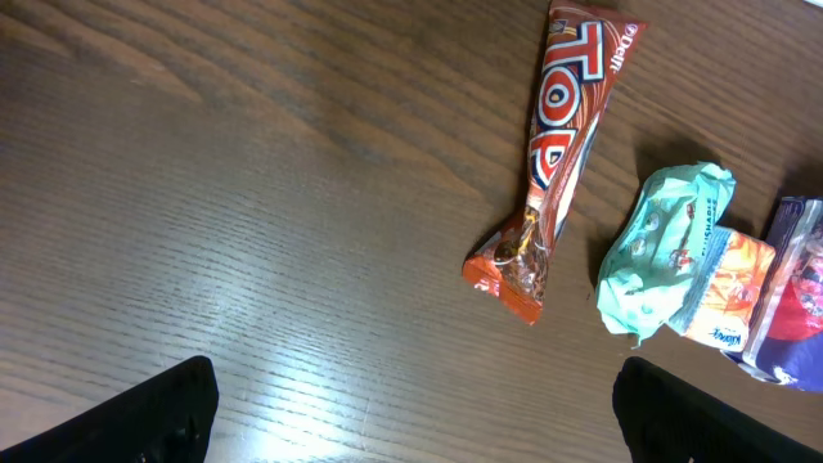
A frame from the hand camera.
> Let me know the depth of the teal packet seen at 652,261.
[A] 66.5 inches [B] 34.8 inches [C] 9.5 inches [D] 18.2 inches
[C]
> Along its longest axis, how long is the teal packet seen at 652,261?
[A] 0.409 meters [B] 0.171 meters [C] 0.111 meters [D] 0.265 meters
[C]
